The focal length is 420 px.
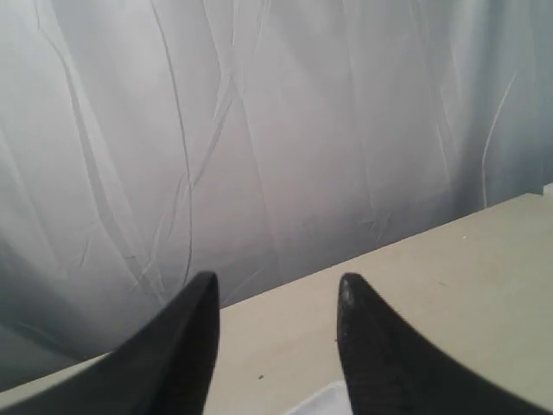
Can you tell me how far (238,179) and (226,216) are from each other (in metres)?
0.078

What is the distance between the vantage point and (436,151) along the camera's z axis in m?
1.020

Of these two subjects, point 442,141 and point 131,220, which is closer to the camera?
point 131,220

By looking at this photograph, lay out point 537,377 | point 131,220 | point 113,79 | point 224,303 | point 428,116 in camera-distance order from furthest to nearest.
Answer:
point 428,116 → point 224,303 → point 131,220 → point 113,79 → point 537,377

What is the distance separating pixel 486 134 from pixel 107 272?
36.27 inches

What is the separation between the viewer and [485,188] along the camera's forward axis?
1.103 meters

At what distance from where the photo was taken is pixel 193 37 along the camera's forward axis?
740mm

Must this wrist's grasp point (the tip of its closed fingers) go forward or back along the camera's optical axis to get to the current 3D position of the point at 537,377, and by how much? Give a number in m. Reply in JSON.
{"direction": "forward", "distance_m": 0.358}

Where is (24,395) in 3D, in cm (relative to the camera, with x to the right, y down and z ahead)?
(-35.1, 29.0, 60.0)

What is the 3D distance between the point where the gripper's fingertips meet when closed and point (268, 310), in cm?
62.1

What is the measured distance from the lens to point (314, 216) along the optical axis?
93.0cm

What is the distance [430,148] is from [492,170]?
0.214 m

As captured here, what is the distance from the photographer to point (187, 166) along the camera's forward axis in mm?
790

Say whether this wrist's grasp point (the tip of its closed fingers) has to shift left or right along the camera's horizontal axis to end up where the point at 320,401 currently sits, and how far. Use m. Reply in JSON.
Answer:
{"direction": "right", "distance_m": 0.051}

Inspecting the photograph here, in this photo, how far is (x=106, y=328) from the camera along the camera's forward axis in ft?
2.667

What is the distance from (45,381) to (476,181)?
100.8cm

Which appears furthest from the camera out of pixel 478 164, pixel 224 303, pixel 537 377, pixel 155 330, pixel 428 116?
pixel 478 164

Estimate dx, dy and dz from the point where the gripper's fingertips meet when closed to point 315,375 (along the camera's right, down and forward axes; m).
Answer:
(0.050, 0.208, 0.427)

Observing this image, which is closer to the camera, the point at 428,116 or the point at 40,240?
the point at 40,240

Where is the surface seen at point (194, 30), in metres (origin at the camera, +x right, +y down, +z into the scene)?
(-0.139, -0.271, 0.739)

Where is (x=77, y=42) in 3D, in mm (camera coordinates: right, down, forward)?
(-311, -228, 676)

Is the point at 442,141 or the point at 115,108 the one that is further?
the point at 442,141

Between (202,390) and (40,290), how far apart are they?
0.777 metres

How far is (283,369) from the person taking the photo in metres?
0.569

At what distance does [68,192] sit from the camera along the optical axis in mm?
725

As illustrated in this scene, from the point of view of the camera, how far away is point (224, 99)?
78.6 centimetres

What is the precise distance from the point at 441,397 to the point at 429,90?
99.5 cm
